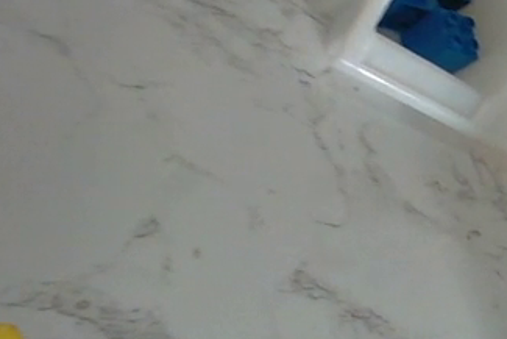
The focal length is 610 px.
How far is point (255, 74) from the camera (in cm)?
34.6
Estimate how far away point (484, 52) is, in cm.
41.1
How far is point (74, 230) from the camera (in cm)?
26.4
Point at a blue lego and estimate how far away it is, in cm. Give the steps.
Pixel: (442, 38)
Opposite edges: (419, 22), (477, 55)
Size in the image = sqrt((477 - 419)^2 + (55 - 22)^2) = 67 px
Physical size ≈ 4.4 cm
Distance from the camera = focal length * physical size / size in the image = 610 * 4.4 / 67 = 40.1 cm
